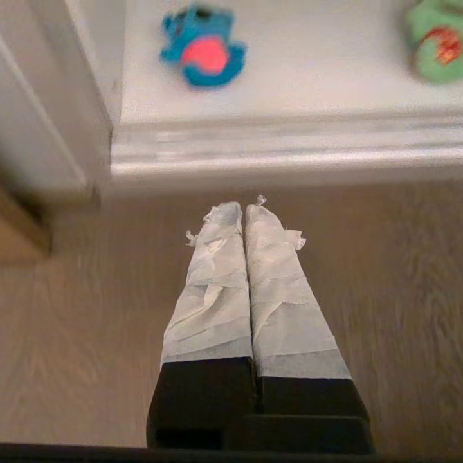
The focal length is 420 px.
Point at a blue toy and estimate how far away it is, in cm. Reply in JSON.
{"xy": [202, 50], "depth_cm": 71.5}
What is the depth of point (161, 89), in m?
0.78
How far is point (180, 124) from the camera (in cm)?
75.4
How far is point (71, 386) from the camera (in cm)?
67.2
